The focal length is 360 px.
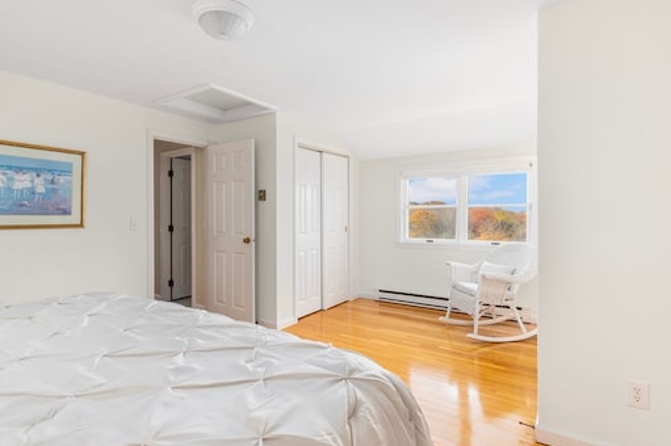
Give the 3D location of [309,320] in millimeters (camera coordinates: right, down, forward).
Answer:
(-322, 1134, 4196)

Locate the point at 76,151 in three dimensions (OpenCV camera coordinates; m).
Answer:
(-2.22, -0.61, 2.91)

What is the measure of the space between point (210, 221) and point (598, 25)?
3.71m

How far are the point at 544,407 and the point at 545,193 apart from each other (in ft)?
3.77

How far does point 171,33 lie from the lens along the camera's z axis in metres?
2.09

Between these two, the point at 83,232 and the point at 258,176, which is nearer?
the point at 83,232

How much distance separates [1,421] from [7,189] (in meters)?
2.58

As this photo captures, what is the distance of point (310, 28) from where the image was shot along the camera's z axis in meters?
2.09

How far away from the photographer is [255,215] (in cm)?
392

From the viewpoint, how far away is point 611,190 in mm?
1895

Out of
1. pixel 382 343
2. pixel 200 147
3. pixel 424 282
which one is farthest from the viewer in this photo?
pixel 424 282

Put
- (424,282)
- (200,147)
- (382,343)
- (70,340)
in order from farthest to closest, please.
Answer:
1. (424,282)
2. (200,147)
3. (382,343)
4. (70,340)

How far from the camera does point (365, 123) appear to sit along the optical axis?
438cm

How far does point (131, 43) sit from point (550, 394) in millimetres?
3198

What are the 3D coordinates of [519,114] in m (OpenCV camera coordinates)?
(1.90, -1.14, 3.94)

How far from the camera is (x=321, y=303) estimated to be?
15.3 feet

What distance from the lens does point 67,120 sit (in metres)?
2.87

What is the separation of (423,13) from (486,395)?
241 centimetres

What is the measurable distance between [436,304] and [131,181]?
387 centimetres

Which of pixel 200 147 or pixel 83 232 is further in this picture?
pixel 200 147

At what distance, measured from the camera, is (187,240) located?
5196 mm

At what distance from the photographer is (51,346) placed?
1175mm

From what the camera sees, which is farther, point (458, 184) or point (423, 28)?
point (458, 184)
